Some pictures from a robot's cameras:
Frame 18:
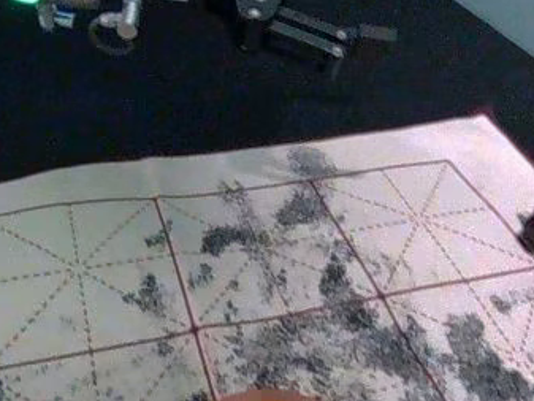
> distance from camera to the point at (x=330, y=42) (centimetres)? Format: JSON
{"result_cm": 29.3}
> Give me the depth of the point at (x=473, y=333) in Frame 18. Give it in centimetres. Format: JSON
{"result_cm": 31.0}
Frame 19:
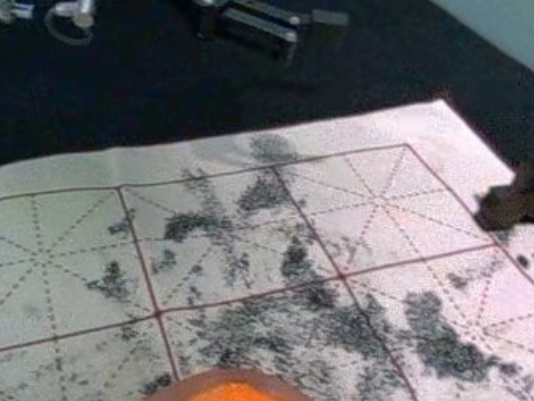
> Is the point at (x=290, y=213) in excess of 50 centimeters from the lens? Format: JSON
{"result": false}
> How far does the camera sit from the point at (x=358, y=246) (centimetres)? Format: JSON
{"result_cm": 34.9}
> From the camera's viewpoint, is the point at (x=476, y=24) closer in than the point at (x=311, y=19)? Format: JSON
{"result": false}
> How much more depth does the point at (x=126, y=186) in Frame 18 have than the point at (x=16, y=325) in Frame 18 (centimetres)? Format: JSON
{"result_cm": 8.6}
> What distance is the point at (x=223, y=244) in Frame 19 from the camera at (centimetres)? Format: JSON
{"result_cm": 34.0}
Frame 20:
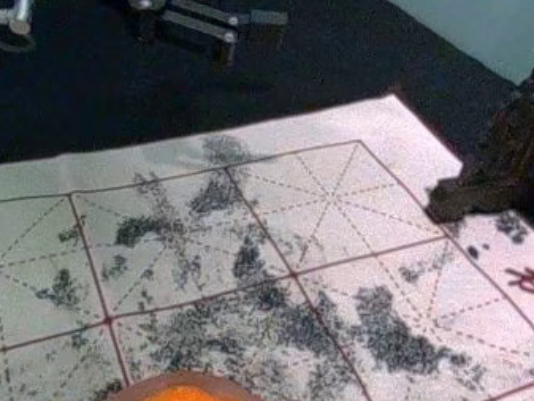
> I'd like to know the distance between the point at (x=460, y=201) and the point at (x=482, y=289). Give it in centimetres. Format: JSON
{"result_cm": 5.6}
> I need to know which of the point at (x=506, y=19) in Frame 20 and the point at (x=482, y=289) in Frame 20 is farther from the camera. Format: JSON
{"result": "point at (x=506, y=19) in Frame 20"}
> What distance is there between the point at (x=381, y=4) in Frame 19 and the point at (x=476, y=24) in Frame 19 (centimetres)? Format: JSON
{"result_cm": 8.9}
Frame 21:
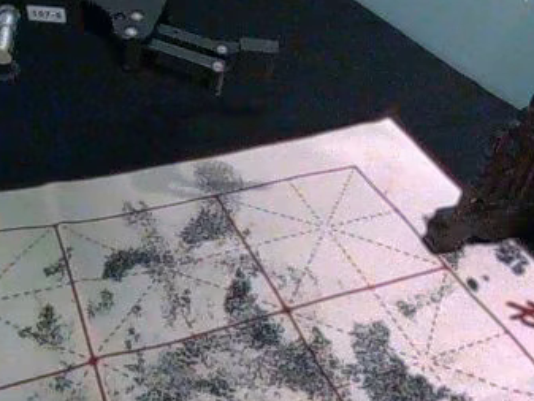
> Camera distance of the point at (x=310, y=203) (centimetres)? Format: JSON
{"result_cm": 38.5}
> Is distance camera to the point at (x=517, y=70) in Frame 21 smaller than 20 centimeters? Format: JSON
{"result": false}
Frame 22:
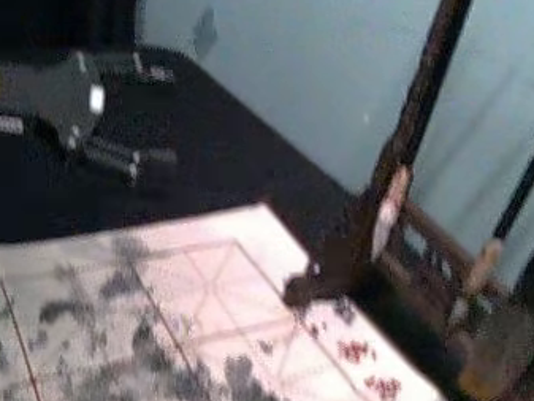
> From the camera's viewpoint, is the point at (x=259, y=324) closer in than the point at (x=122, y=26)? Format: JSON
{"result": true}
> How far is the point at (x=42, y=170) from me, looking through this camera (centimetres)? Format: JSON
{"result_cm": 57.2}
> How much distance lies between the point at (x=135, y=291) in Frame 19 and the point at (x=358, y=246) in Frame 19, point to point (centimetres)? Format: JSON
{"result_cm": 12.5}
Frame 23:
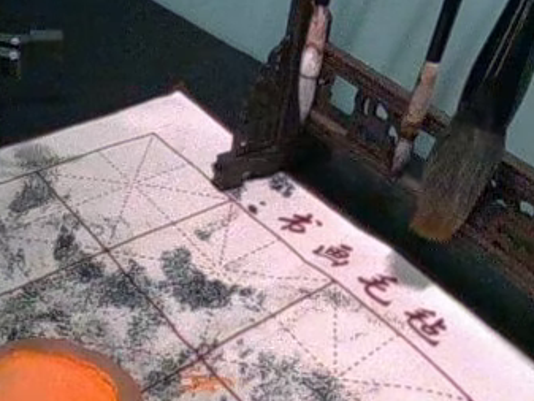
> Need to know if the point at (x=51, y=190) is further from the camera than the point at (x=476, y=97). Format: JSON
{"result": true}
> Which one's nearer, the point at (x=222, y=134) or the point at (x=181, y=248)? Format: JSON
{"result": "point at (x=181, y=248)"}
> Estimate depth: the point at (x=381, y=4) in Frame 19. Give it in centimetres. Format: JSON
{"result_cm": 61.1}
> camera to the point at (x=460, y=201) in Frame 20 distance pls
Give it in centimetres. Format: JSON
{"result_cm": 36.5}
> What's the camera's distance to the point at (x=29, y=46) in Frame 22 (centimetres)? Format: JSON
{"result_cm": 100.8}
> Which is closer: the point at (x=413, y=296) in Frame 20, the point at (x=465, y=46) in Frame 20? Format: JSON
{"result": "point at (x=413, y=296) in Frame 20"}
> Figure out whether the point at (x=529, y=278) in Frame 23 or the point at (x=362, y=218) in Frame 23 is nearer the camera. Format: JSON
{"result": "point at (x=529, y=278) in Frame 23"}
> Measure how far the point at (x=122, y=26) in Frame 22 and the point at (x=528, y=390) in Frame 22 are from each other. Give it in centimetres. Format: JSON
{"result_cm": 86.3}
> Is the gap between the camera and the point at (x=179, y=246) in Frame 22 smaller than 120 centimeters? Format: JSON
{"result": true}
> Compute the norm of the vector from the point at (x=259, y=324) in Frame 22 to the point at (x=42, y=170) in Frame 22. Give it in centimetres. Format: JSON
{"result_cm": 26.4}
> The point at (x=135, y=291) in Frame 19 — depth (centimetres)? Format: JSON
{"result_cm": 30.7}
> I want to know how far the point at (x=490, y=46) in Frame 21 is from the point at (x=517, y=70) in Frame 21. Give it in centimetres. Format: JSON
{"result_cm": 3.3}
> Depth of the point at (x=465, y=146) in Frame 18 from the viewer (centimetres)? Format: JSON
{"result_cm": 43.6}
